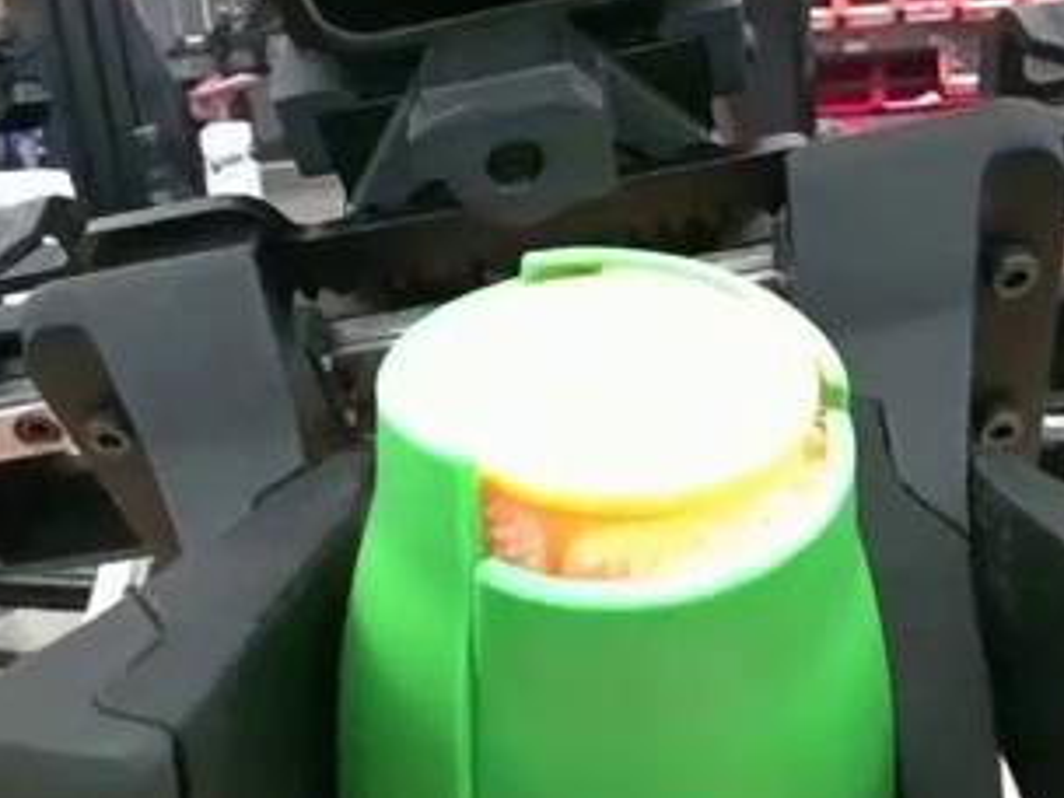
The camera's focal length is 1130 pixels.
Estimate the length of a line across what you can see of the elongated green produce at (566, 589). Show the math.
Physical size ≈ 3.5 cm
Endpoints: (355, 589), (869, 589)
Size in pixels = 869 − 355 = 514 px
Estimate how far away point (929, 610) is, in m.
0.095
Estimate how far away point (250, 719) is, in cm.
7.2
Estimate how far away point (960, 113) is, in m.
0.115
